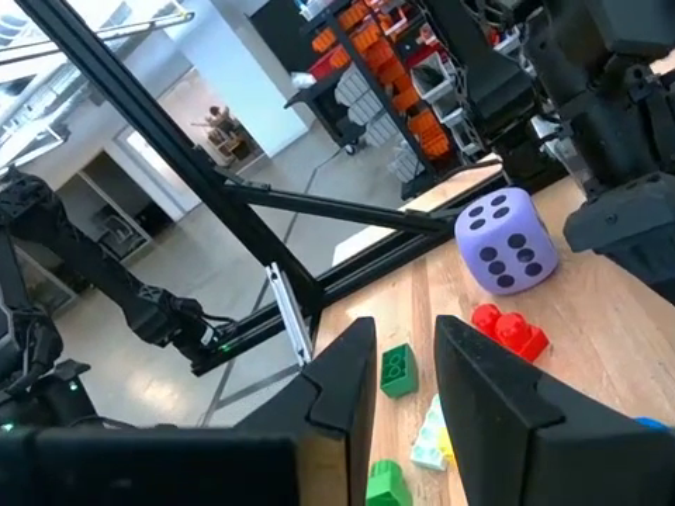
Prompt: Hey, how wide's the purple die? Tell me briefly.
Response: About 7.8 cm across.

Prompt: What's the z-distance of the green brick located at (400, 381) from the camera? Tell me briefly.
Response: Somewhere near 44.1 cm.

